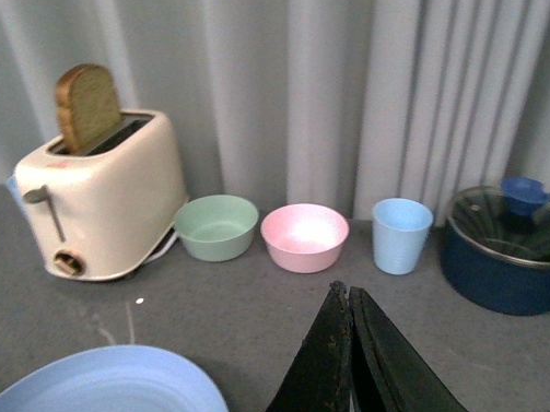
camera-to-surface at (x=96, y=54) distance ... 25.7 inches
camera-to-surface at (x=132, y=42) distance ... 23.8 inches
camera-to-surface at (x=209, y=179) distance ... 29.0 inches
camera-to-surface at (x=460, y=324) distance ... 19.5 inches
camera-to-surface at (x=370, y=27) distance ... 21.9 inches
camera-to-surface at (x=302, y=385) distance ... 2.7 inches
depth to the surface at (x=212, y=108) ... 25.7 inches
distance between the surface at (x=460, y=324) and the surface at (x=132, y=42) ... 22.0 inches
